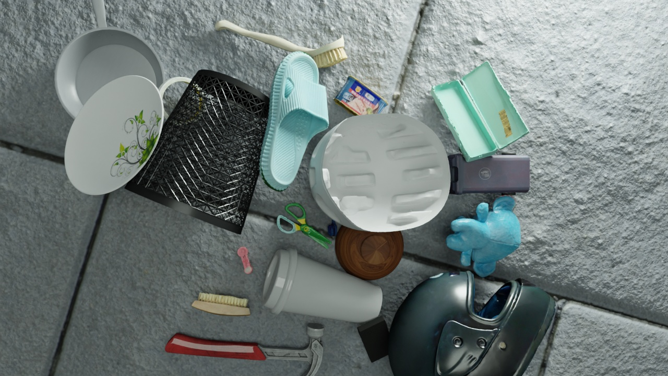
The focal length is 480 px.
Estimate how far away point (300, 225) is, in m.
0.99
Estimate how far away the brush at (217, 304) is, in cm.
96.3
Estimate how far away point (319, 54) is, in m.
0.93
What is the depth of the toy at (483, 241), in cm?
99.5
